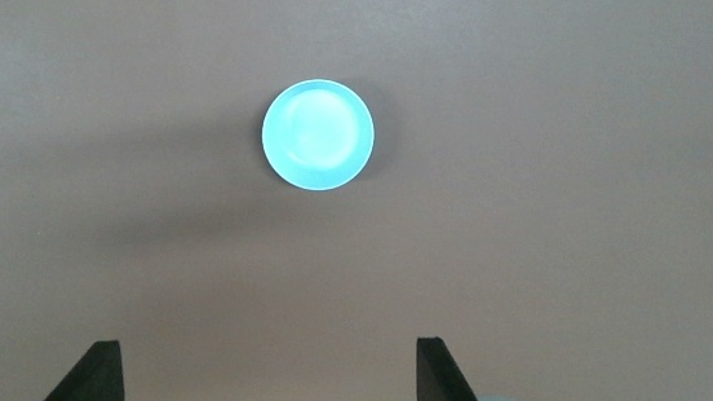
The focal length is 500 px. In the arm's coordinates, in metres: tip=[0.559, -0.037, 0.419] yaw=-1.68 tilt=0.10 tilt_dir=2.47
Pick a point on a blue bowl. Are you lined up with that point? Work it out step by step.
Blue bowl: at (318, 127)
Going straight down, the gripper lands at: (309, 143)
Gap right in the image ≈ 0.010 m
Gap up in the image ≈ 0.018 m
Image right, in the arm's axes = (cos(yaw), sin(yaw)) = (cos(-1.68), sin(-1.68)) = (-0.109, -0.994)
Image up, in the arm's axes = (-sin(yaw), cos(yaw)) = (0.994, -0.109)
Move = gap right × image right + gap up × image up = 0.010 × (-0.109, -0.994) + 0.018 × (0.994, -0.109) = (0.017, -0.012) m
New position = tip + move = (0.559, -0.037) + (0.017, -0.012) = (0.576, -0.049) m
Distance to move = √(0.017² + (-0.012)²) = 0.021 m
Lined up (within 0.02 m)? 0.021 ≥ 0.02, so no
